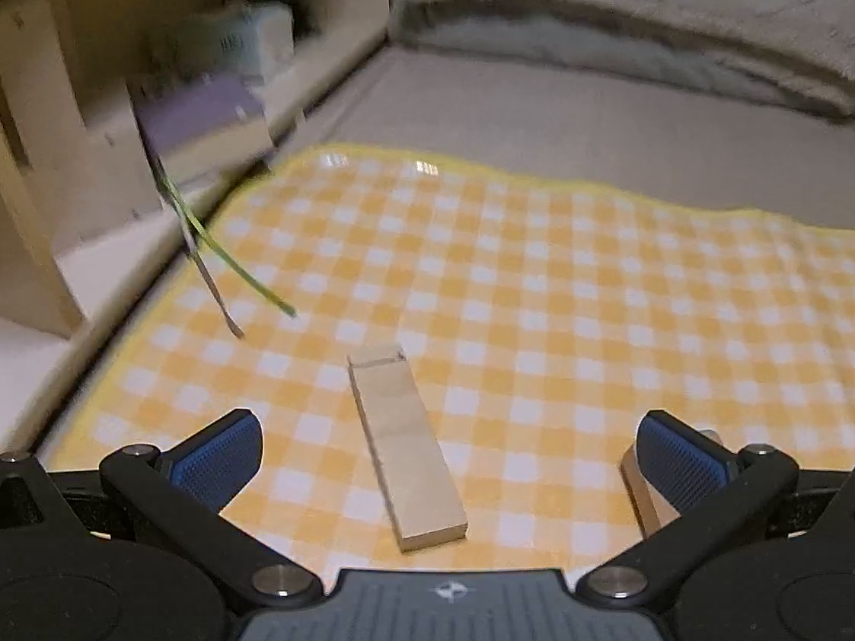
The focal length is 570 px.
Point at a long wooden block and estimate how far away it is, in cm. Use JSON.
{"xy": [407, 453], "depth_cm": 28.5}
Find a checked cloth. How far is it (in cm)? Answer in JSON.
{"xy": [642, 304], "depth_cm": 41.4}
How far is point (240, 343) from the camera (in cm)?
35.2
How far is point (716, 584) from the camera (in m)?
0.057
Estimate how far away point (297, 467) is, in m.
0.289
